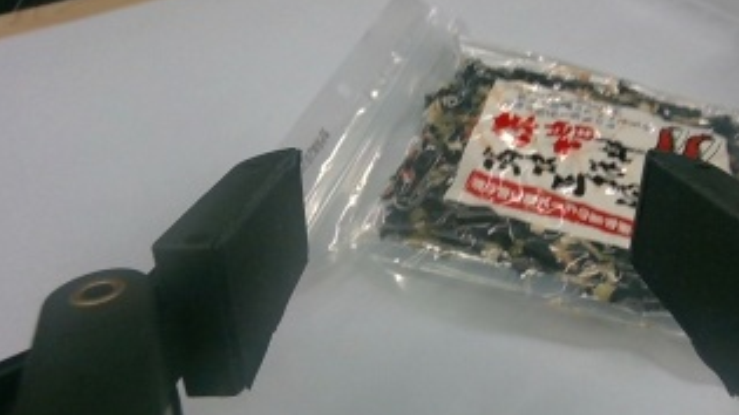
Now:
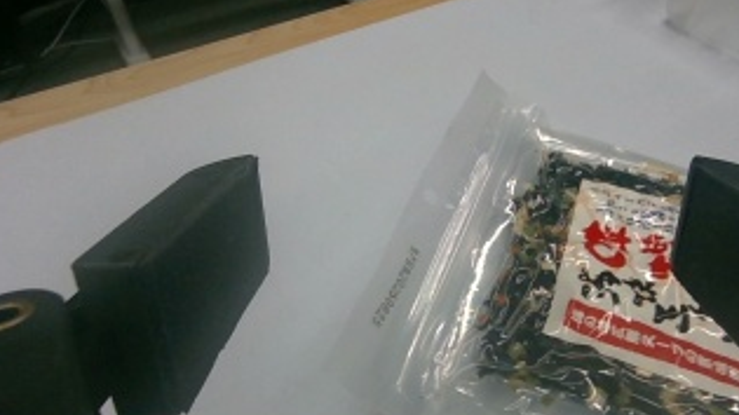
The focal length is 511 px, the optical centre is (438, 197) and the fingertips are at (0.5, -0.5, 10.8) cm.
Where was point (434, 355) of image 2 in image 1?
[338, 221]
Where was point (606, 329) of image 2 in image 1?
[505, 194]
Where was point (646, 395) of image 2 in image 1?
[537, 246]
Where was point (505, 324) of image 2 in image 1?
[410, 194]
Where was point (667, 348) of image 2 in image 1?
[561, 207]
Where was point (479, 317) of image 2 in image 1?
[384, 189]
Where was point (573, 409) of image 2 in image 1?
[470, 259]
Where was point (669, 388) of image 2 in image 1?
[561, 239]
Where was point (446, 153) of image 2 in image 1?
[362, 55]
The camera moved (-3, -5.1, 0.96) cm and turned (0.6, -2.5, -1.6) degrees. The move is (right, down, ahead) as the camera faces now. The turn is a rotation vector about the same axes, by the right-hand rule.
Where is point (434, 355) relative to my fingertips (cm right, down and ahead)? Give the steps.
Match in image 1: (338, 221)
Lens distortion: small
Without the rotation = (338, 221) rotated by (-0.6, 2.5, 1.6) degrees = (360, 224)
Parallax in y = 224 − 355 = -131 px
Pixels from centre = 224 − 197 = 27 px
Depth = (focal length × move down − pixels from centre × move ahead) ÷ parallax = (511 × (-5.1) − 27 × 0.96) ÷ (-131) = (-2606.1 − 25.92) ÷ (-131) = -2632.02 ÷ (-131) = 20.1 cm
Right of the camera = (x − centre x) × depth ÷ focal length = (434 − 438) × 20.1 ÷ 511 = -0.2 cm
Down from the camera = (y − centre y) × depth ÷ focal length = (355 − 197) × 20.1 ÷ 511 = 6.2 cm
Offset = (right, down, depth) − fingertips = (-0.2, 6.2, 20.1) − (0.5, -0.5, 10.8) = (-0.7, 6.7, 9.3) cm
If I closed now, would that point be between the fingertips? no
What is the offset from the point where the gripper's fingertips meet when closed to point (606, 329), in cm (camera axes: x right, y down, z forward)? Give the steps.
Match in image 1: (505, 194)
Lens distortion: small
Without the rotation = (505, 194) rotated by (-0.6, 2.5, 1.6) degrees = (528, 202)
Parallax in y = 202 − 329 = -127 px
Pixels from centre = 202 − 197 = 5 px
Depth = (focal length × move down − pixels from centre × move ahead) ÷ parallax = (511 × (-5.1) − 5 × 0.96) ÷ (-127) = (-2606.1 − 4.8) ÷ (-127) = -2610.9 ÷ (-127) = 20.6 cm
Right of the camera = (x − centre x) × depth ÷ focal length = (606 − 438) × 20.6 ÷ 511 = 6.8 cm
Down from the camera = (y − centre y) × depth ÷ focal length = (329 − 197) × 20.6 ÷ 511 = 5.3 cm
Offset = (right, down, depth) − fingertips = (6.8, 5.3, 20.6) − (0.5, -0.5, 10.8) = (6.3, 5.8, 9.8) cm
If I closed now, would that point be between the fingertips? no
